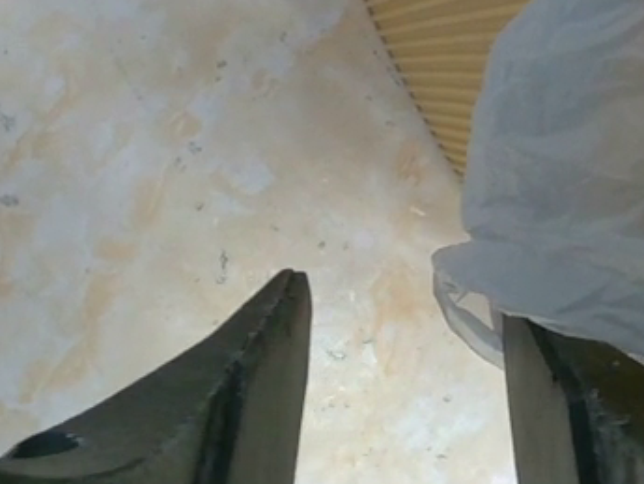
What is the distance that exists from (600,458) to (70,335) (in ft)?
0.709

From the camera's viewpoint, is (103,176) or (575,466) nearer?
(575,466)

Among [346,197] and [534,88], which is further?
[346,197]

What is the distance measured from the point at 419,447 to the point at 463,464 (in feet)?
0.066

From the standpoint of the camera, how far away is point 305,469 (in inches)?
11.64

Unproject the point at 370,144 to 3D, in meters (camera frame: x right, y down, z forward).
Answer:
(0.017, -0.034, 0.279)

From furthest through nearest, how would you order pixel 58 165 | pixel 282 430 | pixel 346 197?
pixel 346 197 > pixel 58 165 > pixel 282 430

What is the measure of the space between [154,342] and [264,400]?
0.166 metres

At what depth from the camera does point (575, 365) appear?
10.1 cm

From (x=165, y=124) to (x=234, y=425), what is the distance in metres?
0.181

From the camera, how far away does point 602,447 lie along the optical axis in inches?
3.27

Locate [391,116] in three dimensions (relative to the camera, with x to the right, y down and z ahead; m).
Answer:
(0.024, -0.044, 0.279)

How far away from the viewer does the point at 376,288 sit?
0.947 ft

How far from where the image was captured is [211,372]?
99 millimetres

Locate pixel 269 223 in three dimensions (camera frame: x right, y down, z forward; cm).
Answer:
(-1.7, -0.7, 27.7)

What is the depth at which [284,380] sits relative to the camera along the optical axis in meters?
0.137

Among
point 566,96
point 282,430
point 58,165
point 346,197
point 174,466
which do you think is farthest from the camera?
point 346,197

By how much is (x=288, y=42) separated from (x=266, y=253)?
7.1cm

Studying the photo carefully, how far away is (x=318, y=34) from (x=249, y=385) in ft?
0.604

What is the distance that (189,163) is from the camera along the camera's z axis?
0.877ft

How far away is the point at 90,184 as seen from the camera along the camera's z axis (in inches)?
10.34

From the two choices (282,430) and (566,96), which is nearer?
(566,96)

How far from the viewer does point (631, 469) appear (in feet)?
0.234
